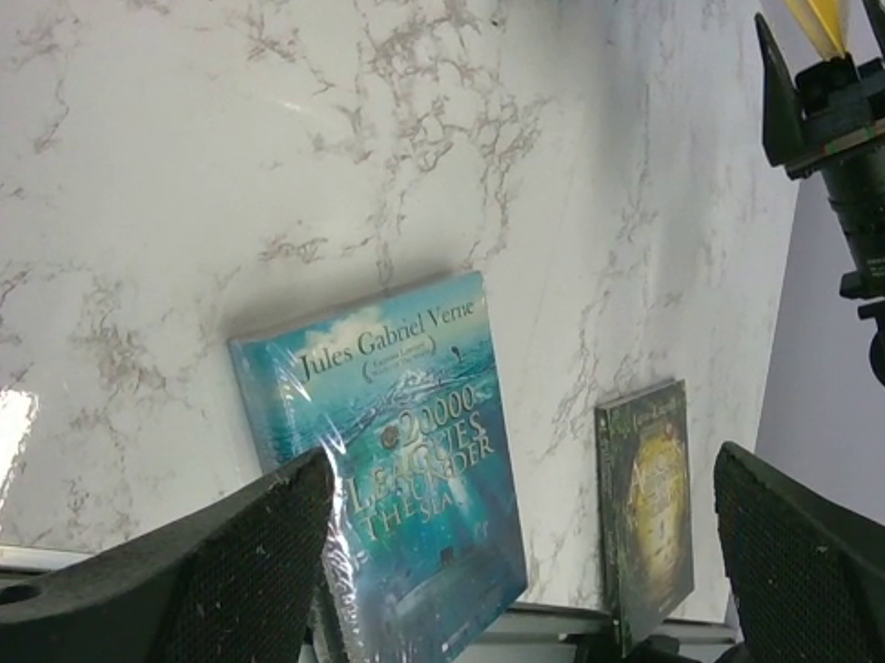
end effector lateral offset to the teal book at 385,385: 70 mm left.
